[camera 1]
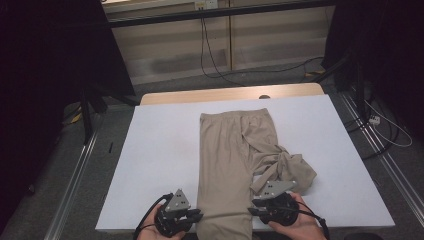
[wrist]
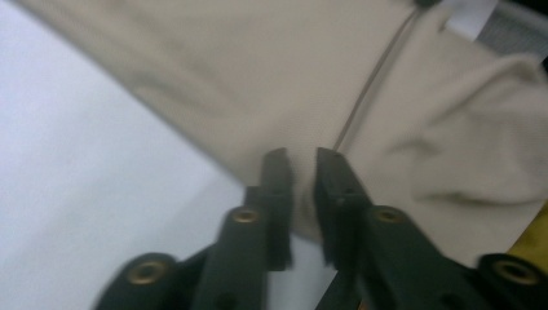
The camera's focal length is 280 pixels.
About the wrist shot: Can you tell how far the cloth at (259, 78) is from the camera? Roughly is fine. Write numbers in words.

five inches

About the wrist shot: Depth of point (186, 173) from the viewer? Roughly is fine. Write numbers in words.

five inches

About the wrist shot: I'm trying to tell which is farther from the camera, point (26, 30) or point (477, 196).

point (26, 30)

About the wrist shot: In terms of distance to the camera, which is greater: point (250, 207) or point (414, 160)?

point (414, 160)

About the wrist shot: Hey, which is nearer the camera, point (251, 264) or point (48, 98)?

point (251, 264)

